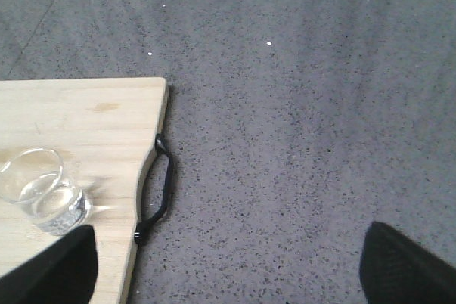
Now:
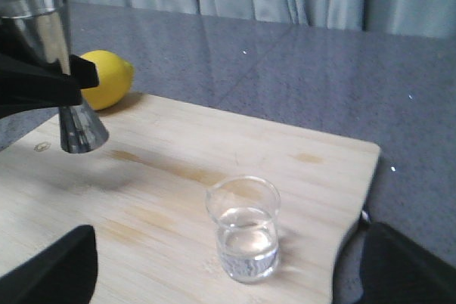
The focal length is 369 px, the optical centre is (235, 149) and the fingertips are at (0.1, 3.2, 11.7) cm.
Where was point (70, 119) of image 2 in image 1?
out of view
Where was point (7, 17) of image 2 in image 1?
out of view
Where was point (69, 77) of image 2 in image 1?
out of view
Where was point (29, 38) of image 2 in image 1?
out of view
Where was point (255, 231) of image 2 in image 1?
[58, 192]
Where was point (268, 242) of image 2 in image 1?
[71, 194]
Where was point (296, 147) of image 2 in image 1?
[93, 100]
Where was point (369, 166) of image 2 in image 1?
[158, 99]
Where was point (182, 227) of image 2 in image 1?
out of view
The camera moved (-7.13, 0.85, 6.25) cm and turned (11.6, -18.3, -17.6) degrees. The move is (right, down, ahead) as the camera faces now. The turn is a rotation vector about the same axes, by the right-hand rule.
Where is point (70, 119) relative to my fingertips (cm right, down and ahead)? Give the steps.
Match in image 1: out of view, so can't triangulate
Depth ≈ 29.9 cm
Right of the camera = (x - centre x) · depth / focal length = (70 - 235) · 29.9 / 369 = -13.4 cm
Down from the camera = (y - centre y) · depth / focal length = (119 - 149) · 29.9 / 369 = -2.4 cm
Offset = (right, down, depth) - fingertips = (-13.4, -2.4, 29.9) - (0.1, 3.2, 11.7) = (-13.5, -5.6, 18.2) cm
If I closed now, would that point be between the fingertips? no
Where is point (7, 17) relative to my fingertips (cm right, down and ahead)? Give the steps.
Match in image 1: out of view, so can't triangulate
Depth ≈ 23.9 cm
Right of the camera ≈ -14.6 cm
Down from the camera ≈ -8.4 cm
Offset = (right, down, depth) - fingertips = (-14.6, -8.4, 23.9) - (0.1, 3.2, 11.7) = (-14.7, -11.6, 12.2) cm
If I closed now, would that point be between the fingertips? no
